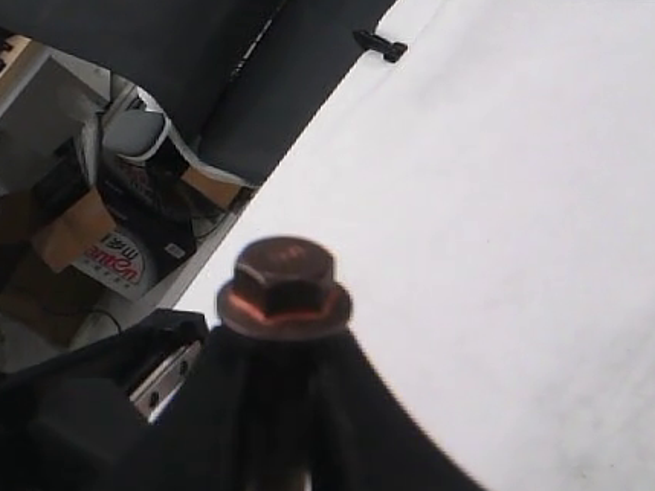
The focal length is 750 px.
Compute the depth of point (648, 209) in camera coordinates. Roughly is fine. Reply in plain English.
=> The z-distance from the camera to point (648, 209) is 47 centimetres.
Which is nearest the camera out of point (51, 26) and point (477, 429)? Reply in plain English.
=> Between point (51, 26) and point (477, 429), the one more in the foreground is point (477, 429).
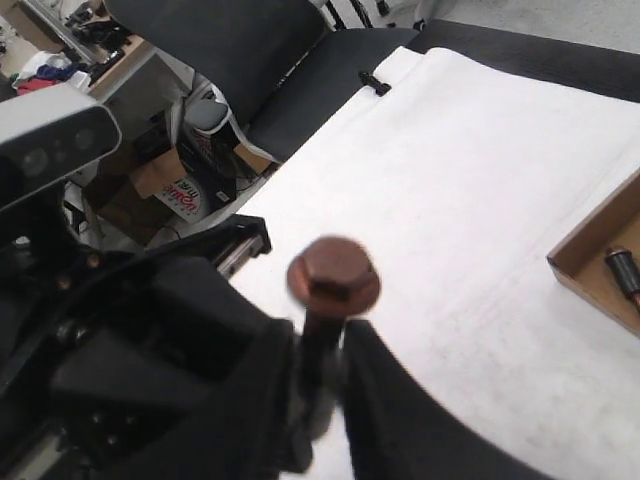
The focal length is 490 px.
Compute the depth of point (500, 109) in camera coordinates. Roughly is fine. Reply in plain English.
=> The z-distance from the camera to point (500, 109) is 58 centimetres.
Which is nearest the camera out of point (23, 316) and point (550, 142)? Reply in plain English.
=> Between point (23, 316) and point (550, 142), the one more in the foreground is point (23, 316).
